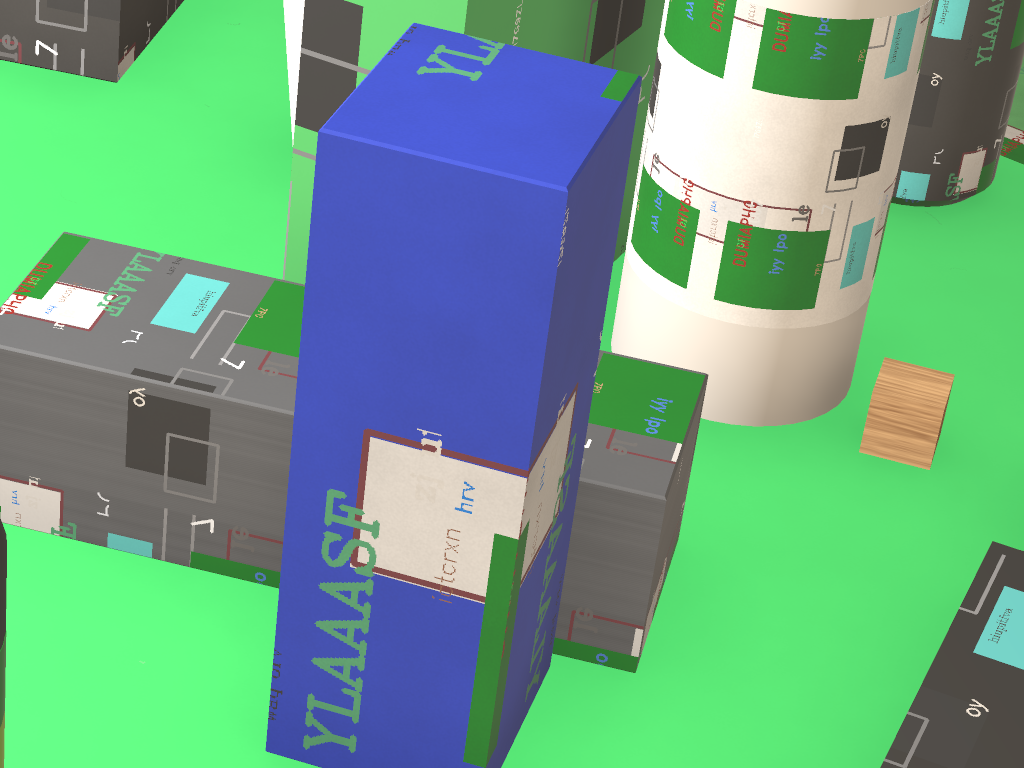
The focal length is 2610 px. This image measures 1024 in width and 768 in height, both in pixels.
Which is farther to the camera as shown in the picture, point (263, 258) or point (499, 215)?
point (263, 258)

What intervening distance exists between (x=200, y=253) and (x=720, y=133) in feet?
0.71

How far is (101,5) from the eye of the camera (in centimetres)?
105.9

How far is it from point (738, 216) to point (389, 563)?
0.23m

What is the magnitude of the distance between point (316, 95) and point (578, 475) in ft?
0.55

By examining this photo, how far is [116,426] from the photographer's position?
78.0 centimetres

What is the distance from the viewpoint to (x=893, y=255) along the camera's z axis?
1027 millimetres

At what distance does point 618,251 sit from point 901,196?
0.442 feet

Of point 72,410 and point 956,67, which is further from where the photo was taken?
point 956,67

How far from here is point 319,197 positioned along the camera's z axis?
0.64 metres

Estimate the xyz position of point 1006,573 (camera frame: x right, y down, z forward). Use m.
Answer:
(0.154, 0.059, 0.812)

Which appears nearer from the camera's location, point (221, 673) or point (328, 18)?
point (221, 673)

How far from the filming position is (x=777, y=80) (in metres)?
0.84

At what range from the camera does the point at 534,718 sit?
0.76 m

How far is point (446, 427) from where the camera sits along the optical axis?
26.00 inches

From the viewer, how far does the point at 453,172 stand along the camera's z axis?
2.047 feet

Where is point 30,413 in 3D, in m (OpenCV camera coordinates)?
(-0.145, 0.009, 0.785)
